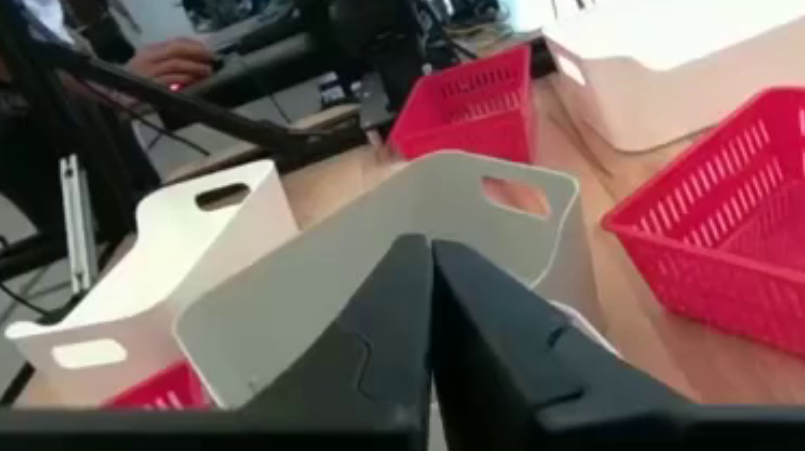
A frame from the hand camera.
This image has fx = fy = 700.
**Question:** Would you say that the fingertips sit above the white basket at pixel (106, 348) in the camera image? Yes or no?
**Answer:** Yes

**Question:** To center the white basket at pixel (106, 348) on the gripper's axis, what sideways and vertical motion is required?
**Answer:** Left: 172 mm / down: 212 mm

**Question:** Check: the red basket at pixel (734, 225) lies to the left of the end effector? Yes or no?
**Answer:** No

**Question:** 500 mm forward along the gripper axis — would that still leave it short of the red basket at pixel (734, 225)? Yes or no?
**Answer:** No

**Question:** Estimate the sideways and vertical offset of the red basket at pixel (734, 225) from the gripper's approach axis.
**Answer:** Right: 193 mm / down: 125 mm

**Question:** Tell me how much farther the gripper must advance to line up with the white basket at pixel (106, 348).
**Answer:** 257 mm

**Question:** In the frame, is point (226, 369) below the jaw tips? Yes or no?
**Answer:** Yes

